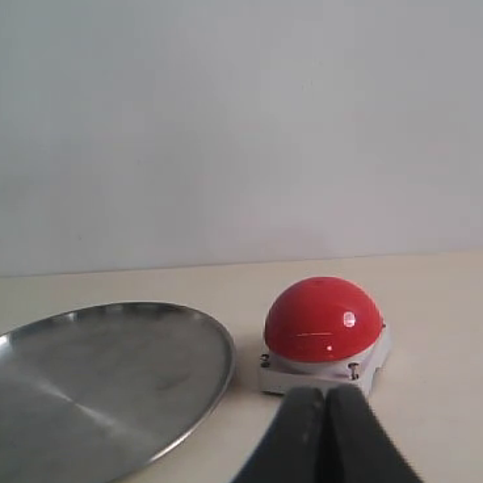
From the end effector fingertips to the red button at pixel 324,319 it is 34.5 centimetres.
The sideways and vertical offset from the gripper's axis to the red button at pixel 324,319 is 0.6 centimetres to the right and 13.5 centimetres down.
